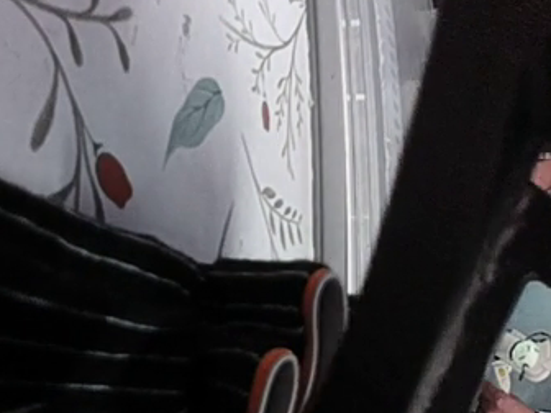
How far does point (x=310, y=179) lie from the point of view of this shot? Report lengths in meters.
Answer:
About 0.184 m.
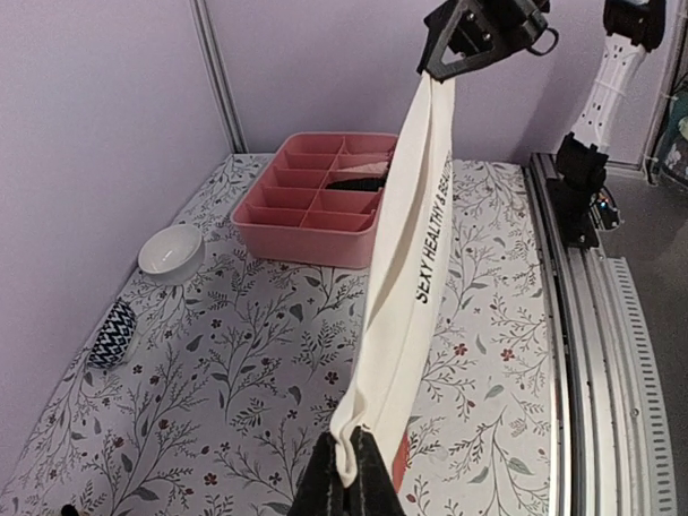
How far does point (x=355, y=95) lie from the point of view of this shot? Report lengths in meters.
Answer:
About 0.806 m.
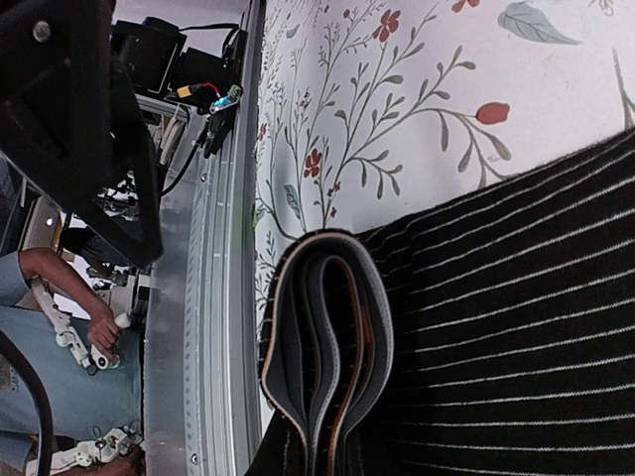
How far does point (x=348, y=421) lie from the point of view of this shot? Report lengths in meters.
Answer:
About 0.069 m.
